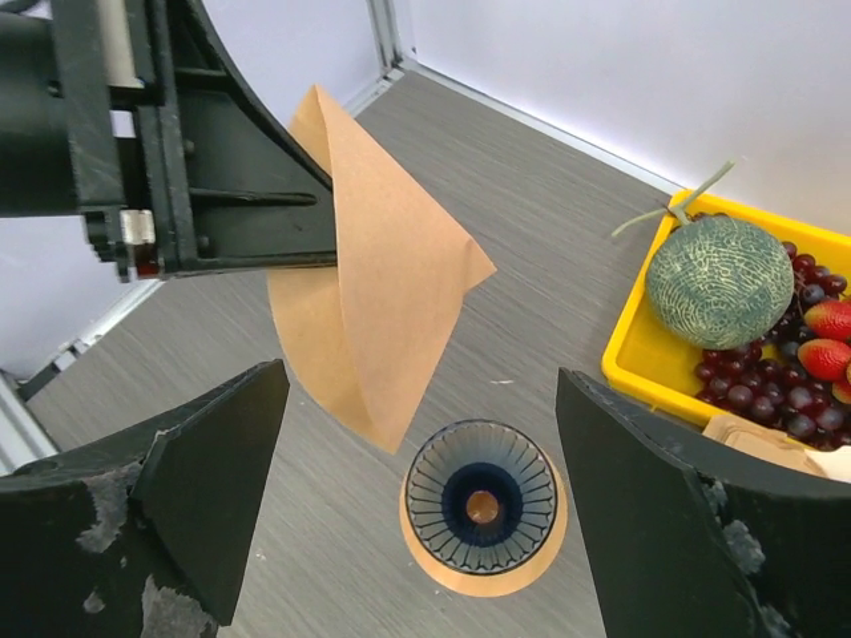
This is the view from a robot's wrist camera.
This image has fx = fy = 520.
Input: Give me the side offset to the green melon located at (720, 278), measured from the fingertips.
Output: With respect to the gripper tips, the lateral displacement of the green melon located at (720, 278) is 9.7 in to the right.
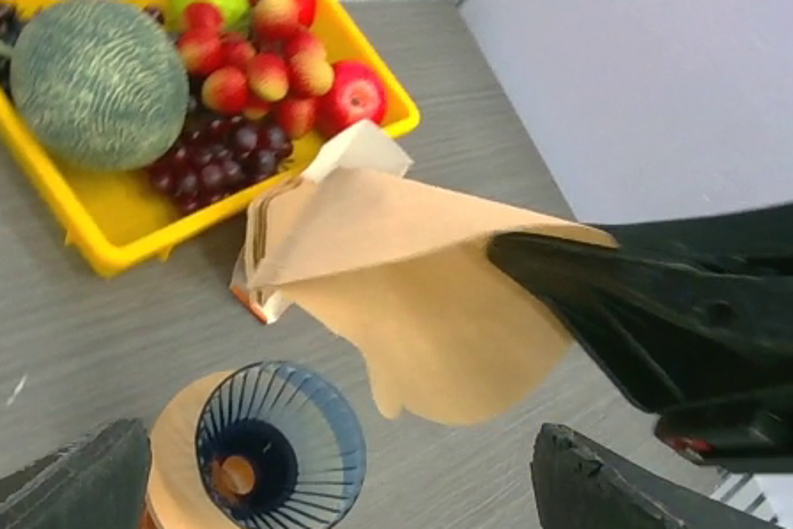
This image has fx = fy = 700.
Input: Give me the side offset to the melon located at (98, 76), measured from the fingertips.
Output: With respect to the gripper tips, the lateral displacement of the melon located at (98, 76) is 6.3 in to the left.
